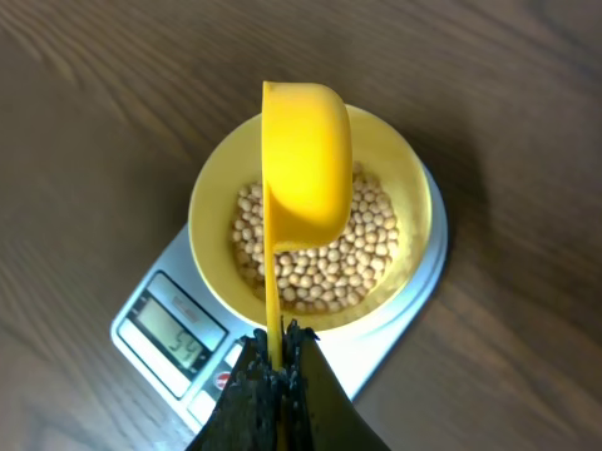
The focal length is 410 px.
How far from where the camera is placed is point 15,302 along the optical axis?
0.309 meters

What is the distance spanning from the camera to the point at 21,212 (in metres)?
0.333

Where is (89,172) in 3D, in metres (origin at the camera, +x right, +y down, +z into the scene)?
(-0.180, -0.045, 0.331)

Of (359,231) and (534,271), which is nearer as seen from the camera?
(359,231)

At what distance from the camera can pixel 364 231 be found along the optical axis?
22.8cm

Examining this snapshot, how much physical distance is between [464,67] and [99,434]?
36.3 centimetres

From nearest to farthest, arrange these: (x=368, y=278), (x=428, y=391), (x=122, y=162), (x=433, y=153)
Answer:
(x=368, y=278) < (x=428, y=391) < (x=433, y=153) < (x=122, y=162)

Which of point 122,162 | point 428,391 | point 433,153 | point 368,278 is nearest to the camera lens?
point 368,278

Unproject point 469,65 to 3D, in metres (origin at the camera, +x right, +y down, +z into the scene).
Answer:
(0.119, -0.113, 0.297)

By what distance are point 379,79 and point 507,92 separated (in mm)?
86

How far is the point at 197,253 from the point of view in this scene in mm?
204

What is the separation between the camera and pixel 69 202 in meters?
0.327

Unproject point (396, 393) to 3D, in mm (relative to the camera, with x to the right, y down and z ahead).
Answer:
(56, 100, 246)

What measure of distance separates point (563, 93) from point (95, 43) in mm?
391

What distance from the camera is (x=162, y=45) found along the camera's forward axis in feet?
1.166

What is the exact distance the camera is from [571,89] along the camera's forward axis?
279mm

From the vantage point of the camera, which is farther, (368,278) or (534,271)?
(534,271)

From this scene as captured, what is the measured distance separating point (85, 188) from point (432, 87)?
28.3cm

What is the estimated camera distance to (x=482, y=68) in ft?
0.966

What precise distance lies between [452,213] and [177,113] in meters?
0.226

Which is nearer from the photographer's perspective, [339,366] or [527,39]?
[339,366]

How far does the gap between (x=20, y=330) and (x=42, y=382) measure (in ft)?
0.154

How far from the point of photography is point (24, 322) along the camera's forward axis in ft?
0.995
